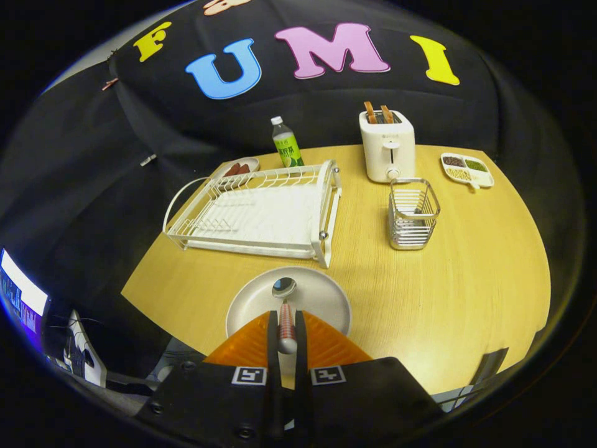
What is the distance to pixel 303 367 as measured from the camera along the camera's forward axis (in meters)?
0.070

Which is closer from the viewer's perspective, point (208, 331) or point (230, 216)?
point (208, 331)

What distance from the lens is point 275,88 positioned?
1.890 feet

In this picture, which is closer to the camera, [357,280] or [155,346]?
[357,280]

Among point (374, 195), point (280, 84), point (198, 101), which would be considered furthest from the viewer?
point (198, 101)

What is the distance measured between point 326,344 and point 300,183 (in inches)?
19.30

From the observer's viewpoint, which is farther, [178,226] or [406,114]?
[406,114]

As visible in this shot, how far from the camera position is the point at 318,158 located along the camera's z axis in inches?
25.22

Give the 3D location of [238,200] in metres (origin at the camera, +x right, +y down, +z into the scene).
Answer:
(-0.172, -0.078, 0.567)

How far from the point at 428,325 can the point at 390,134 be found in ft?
1.325

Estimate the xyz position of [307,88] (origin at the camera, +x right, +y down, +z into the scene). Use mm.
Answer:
(39, -548, 565)

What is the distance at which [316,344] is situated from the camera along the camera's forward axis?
91 mm

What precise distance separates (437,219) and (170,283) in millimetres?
618

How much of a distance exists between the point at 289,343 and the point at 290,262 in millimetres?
268

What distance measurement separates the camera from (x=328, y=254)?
0.342 m

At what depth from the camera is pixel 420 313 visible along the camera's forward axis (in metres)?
0.220

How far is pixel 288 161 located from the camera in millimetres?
543

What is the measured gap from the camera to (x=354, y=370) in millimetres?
60

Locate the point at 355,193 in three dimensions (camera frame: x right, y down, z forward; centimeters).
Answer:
(13.4, -8.3, 46.2)

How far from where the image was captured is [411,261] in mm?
290

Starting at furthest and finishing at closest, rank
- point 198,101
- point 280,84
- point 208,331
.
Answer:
1. point 198,101
2. point 280,84
3. point 208,331

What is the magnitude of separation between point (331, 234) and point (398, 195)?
157 millimetres

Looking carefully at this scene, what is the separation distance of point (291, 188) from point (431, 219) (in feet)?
1.191
